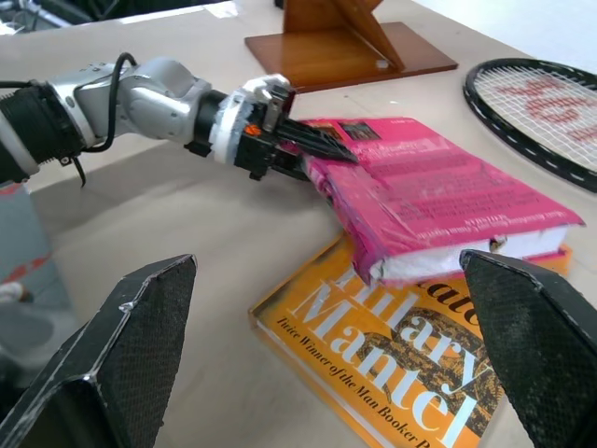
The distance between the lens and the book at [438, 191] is 29.5 centimeters.
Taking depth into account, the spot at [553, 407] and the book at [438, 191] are 24.5 centimeters apart.
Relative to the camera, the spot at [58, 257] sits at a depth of 30.6 centimeters.
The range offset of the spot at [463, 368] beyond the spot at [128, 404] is 18.2 centimeters.
